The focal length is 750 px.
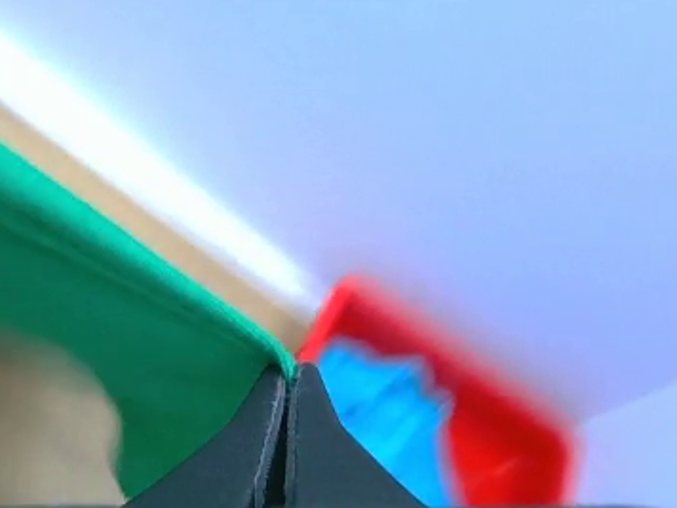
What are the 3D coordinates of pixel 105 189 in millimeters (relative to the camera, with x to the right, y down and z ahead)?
(-217, -60, 693)

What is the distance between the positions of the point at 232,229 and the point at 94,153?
0.149m

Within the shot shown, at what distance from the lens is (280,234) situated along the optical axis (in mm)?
728

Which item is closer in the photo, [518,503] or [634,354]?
[634,354]

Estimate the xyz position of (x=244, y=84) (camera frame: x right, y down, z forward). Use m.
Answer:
(-0.079, -0.141, 0.628)

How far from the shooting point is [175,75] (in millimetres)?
647

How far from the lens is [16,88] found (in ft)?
2.284

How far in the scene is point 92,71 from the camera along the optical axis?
26.77 inches

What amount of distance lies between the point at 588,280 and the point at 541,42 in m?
0.214

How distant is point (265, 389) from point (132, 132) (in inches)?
24.84

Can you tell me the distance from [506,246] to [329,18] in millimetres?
237

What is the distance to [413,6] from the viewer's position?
53.0 cm

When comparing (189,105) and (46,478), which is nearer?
(46,478)

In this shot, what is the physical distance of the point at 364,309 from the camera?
693mm

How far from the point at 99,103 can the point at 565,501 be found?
57.1 centimetres

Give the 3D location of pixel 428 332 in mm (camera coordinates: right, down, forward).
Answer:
(85, 74, 710)

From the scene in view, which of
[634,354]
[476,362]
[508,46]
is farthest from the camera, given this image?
[476,362]

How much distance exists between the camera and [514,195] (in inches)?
23.60

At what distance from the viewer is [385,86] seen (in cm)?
58.0

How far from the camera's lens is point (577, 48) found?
0.506 m

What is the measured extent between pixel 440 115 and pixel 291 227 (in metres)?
0.201

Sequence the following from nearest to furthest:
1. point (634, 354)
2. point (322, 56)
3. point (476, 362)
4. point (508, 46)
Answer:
point (508, 46)
point (322, 56)
point (634, 354)
point (476, 362)

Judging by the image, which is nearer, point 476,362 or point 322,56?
point 322,56
